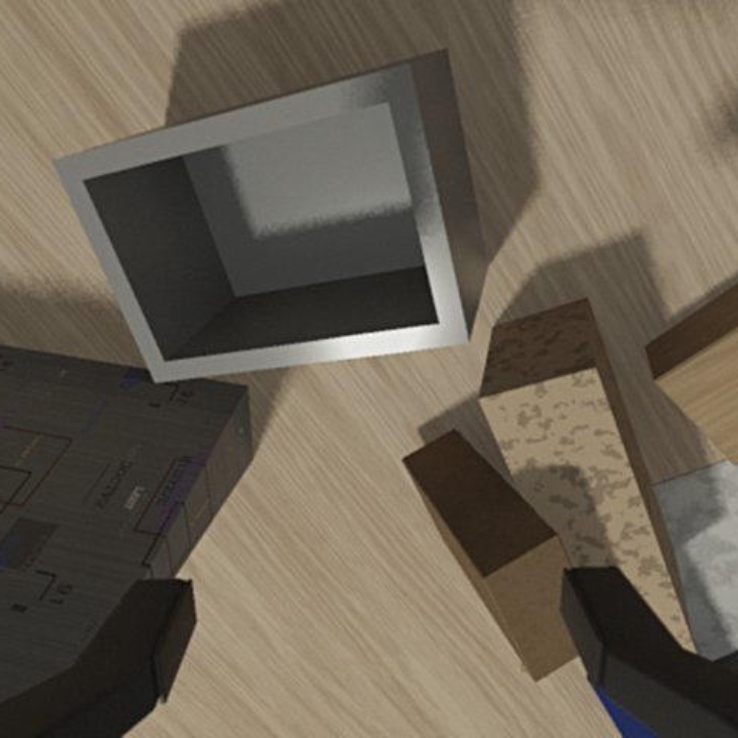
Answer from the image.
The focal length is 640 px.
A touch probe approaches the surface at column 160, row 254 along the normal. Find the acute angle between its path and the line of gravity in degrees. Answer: around 90 deg
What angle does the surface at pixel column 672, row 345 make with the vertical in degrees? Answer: around 0 deg
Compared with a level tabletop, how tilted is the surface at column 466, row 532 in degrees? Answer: around 90 deg
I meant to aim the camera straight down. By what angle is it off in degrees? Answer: around 33 deg
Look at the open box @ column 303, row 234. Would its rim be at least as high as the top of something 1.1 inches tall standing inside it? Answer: yes
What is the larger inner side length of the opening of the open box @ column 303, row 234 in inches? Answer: around 3.4 inches
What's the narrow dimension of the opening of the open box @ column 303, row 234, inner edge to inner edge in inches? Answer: around 2.2 inches
